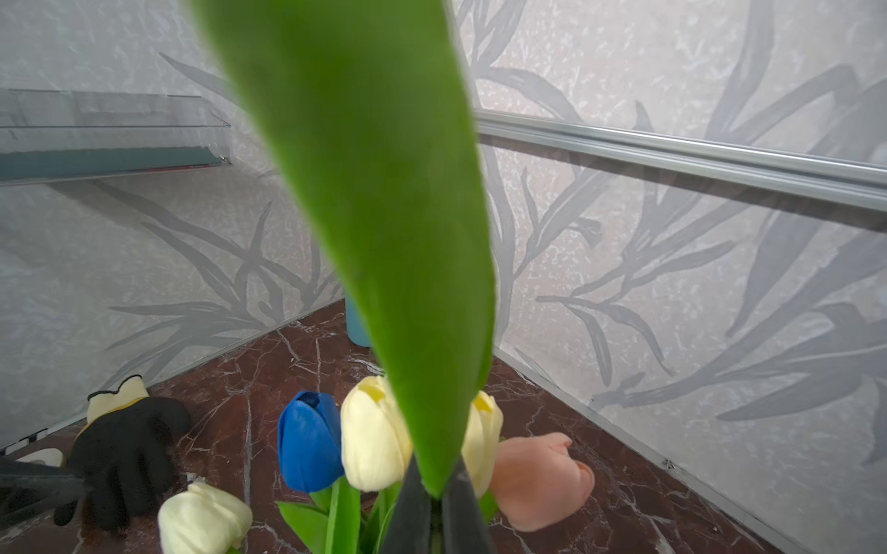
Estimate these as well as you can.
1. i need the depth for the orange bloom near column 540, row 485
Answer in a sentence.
Measured from the camera, the orange bloom near column 540, row 485 is 0.134 m away.
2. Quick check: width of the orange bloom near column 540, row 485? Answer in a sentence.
The width of the orange bloom near column 540, row 485 is 0.038 m.
